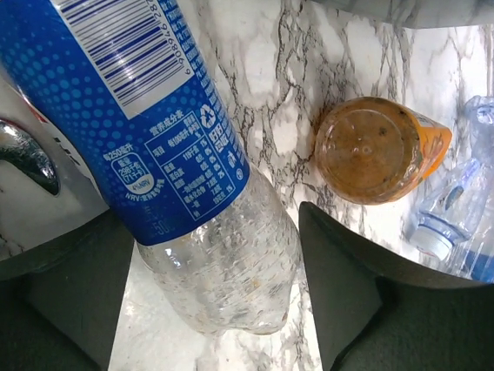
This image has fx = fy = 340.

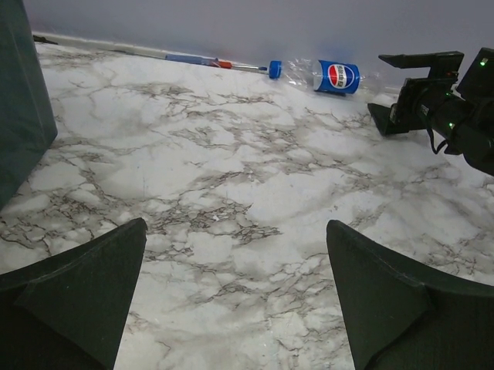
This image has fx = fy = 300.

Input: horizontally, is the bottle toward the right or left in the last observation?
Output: Right
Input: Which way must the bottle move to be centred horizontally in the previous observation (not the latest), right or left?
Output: Left
